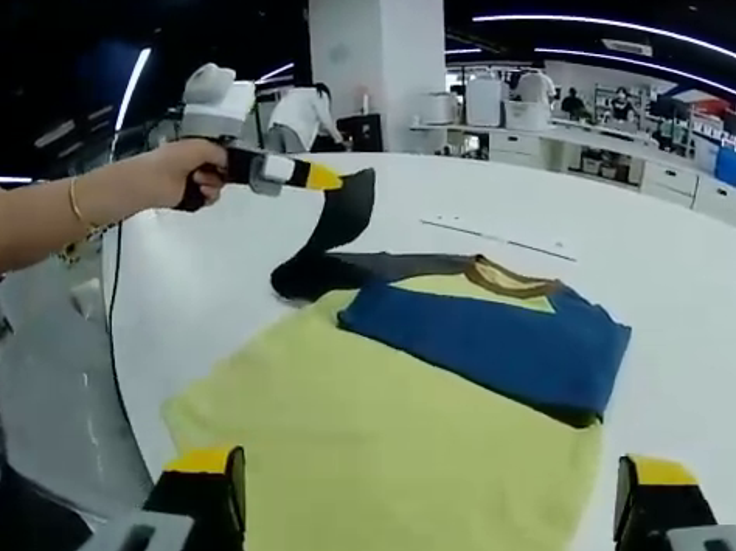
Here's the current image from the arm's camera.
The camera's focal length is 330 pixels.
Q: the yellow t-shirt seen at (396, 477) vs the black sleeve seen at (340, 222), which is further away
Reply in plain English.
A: Of the two, the yellow t-shirt seen at (396, 477) and the black sleeve seen at (340, 222), the farther is the black sleeve.
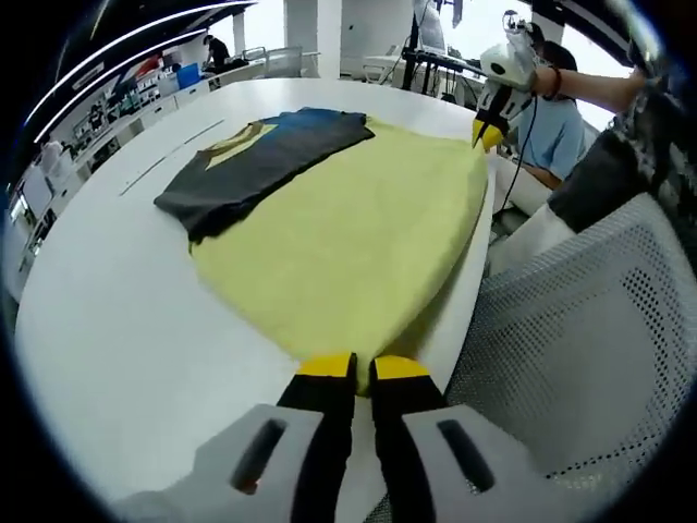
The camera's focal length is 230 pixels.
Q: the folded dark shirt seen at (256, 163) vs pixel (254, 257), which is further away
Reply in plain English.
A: Of the two, the folded dark shirt seen at (256, 163) and pixel (254, 257), the farther is the folded dark shirt seen at (256, 163).
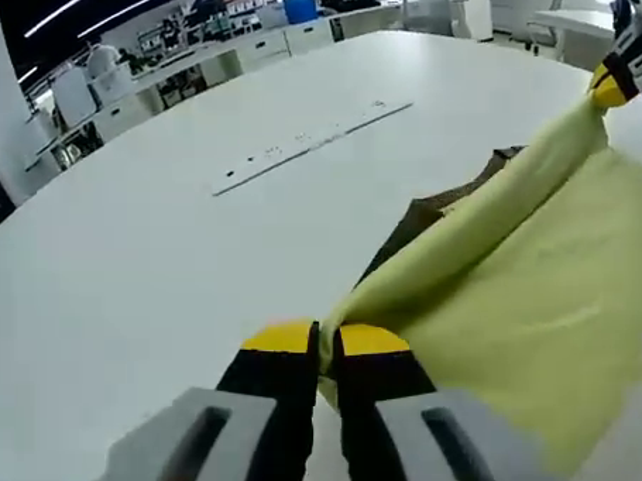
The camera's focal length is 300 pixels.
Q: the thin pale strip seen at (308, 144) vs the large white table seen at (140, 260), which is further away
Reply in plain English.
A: Of the two, the thin pale strip seen at (308, 144) and the large white table seen at (140, 260), the farther is the thin pale strip.
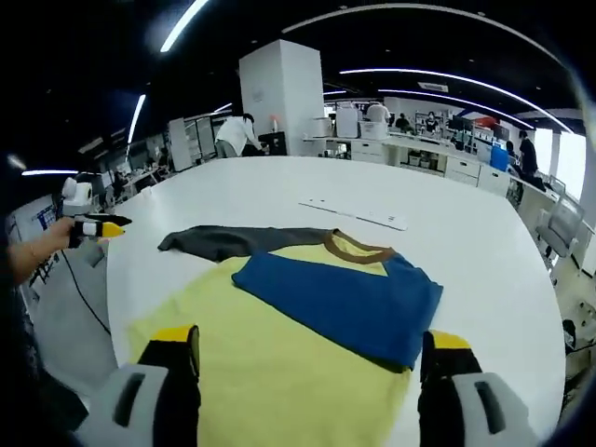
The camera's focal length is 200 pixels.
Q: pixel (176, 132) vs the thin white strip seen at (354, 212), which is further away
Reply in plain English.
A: Of the two, pixel (176, 132) and the thin white strip seen at (354, 212), the farther is pixel (176, 132).
